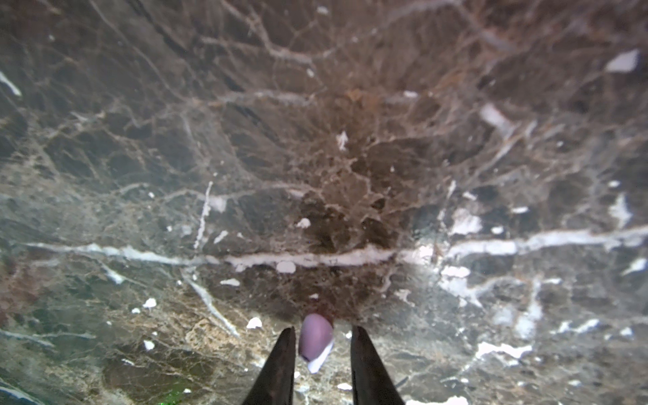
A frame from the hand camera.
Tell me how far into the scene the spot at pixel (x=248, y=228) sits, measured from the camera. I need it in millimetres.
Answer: 89 millimetres
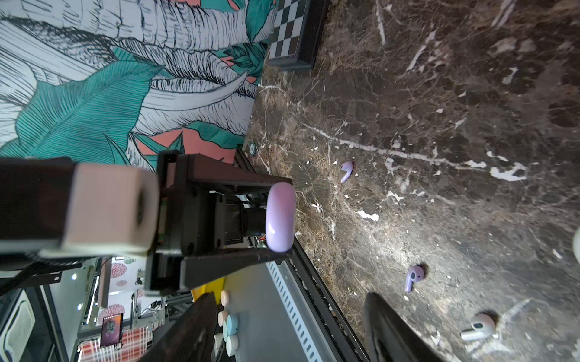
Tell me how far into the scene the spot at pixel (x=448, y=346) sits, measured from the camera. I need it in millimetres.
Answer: 197 millimetres
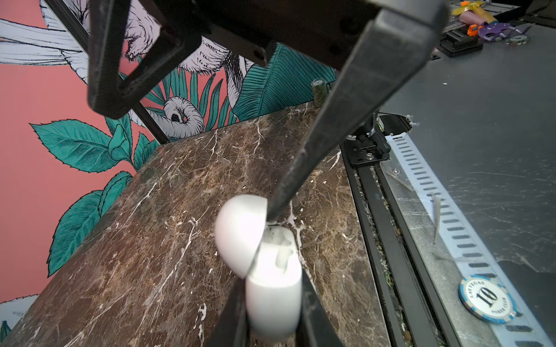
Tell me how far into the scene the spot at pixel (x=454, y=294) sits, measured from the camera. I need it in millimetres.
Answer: 218 millimetres
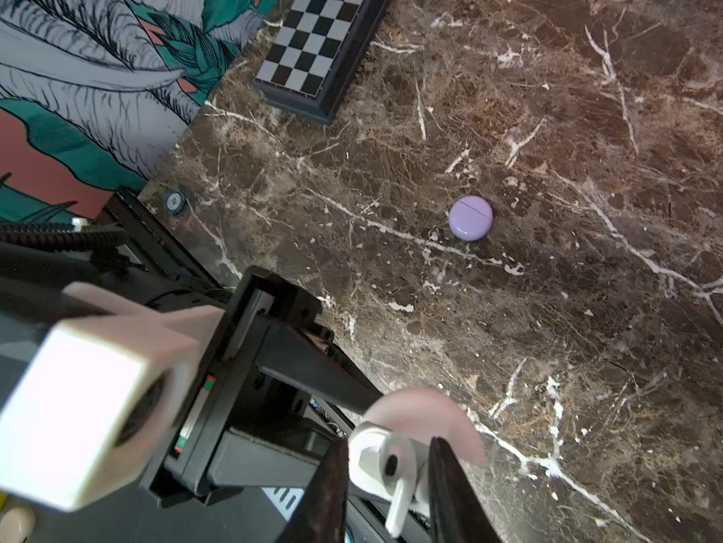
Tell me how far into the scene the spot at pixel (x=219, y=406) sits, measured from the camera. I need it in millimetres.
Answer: 133 millimetres
